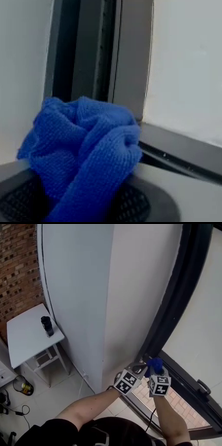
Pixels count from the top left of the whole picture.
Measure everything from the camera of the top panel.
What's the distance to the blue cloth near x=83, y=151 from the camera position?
8 centimeters
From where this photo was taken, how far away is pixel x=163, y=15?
16 centimeters
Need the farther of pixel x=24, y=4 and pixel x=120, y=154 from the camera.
Pixel x=24, y=4
